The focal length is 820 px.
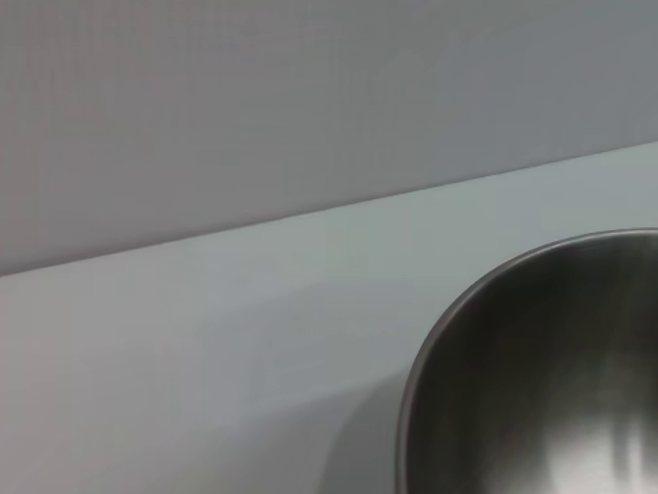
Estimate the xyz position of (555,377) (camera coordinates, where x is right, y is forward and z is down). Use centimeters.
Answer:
(8.6, 31.4, 4.9)

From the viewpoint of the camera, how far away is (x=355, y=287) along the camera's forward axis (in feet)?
1.248

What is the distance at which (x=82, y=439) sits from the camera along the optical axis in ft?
1.016

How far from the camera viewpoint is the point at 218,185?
1.261 ft

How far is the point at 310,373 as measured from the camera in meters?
0.339

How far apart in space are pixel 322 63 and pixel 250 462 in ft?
0.555

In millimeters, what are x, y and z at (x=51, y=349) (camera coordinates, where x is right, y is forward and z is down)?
(-115, 342, 43)

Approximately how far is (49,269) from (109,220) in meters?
0.036

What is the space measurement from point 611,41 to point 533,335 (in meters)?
0.184

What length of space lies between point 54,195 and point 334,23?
14.1 centimetres

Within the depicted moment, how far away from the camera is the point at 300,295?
374 mm

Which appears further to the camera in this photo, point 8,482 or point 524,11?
point 524,11

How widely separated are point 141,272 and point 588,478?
0.209 metres

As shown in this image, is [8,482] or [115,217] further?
[115,217]

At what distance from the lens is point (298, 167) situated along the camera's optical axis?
0.395 metres

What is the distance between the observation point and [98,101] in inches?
12.95

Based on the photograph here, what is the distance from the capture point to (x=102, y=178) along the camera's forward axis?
1.172 feet

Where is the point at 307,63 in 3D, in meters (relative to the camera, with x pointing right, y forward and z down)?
(-0.009, 0.353, -0.079)

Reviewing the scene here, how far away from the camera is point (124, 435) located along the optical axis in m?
0.312

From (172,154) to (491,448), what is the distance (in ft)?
0.597
